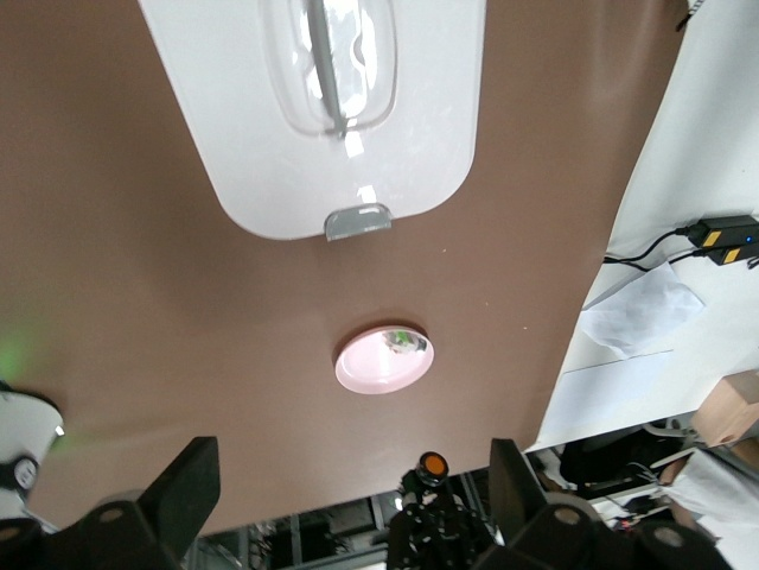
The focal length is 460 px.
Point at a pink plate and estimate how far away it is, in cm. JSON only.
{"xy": [382, 360], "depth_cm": 84.3}
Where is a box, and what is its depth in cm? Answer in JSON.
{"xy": [236, 141], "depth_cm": 36.7}
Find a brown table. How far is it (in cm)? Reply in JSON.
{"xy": [144, 344], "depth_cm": 69.9}
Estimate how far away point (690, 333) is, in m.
1.070
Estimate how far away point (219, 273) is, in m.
0.641
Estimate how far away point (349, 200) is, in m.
0.426
